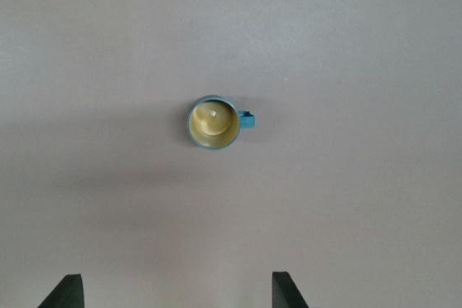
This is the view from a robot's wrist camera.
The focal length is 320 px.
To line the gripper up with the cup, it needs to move 0.046 metres to the right.
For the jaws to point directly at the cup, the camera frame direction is up.
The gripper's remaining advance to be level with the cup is 0.425 metres.
